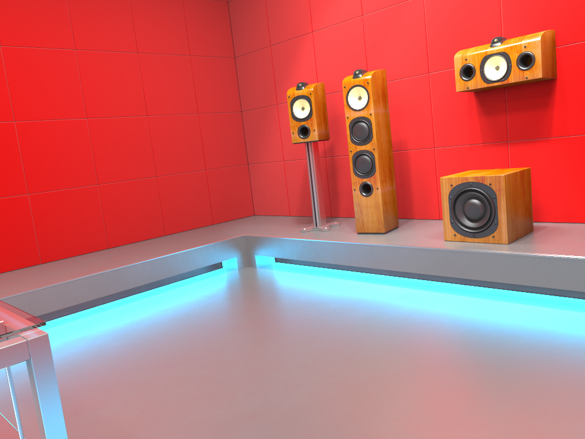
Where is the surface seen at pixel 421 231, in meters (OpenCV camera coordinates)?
(0.82, 0.07, 3.22)

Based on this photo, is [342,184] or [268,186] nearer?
[342,184]

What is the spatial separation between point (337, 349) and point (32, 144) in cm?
266

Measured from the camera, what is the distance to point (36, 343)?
616 mm

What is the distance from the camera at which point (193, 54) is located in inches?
175

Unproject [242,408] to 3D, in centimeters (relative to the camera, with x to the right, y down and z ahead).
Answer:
(-17, 65, 174)

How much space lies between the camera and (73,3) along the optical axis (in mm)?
3706

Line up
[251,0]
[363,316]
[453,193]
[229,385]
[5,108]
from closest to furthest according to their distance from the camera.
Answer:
1. [229,385]
2. [363,316]
3. [453,193]
4. [5,108]
5. [251,0]

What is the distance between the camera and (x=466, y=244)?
8.91ft

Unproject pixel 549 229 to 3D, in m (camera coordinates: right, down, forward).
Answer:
(1.45, 0.06, 2.84)

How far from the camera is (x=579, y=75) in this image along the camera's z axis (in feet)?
9.11

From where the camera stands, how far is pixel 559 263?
2.27 metres

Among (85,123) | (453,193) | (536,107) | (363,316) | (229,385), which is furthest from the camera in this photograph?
(85,123)

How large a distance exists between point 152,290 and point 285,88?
2048 mm

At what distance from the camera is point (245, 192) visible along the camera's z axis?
4878mm

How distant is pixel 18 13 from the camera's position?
136 inches

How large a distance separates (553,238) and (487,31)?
134 centimetres

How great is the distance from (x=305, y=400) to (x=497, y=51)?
2.20 m

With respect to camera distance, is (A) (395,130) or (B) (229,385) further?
(A) (395,130)

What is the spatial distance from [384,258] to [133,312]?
5.01ft

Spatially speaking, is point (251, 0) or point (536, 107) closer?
point (536, 107)

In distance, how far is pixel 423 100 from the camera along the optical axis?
3.46 meters

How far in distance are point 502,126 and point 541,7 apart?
68cm
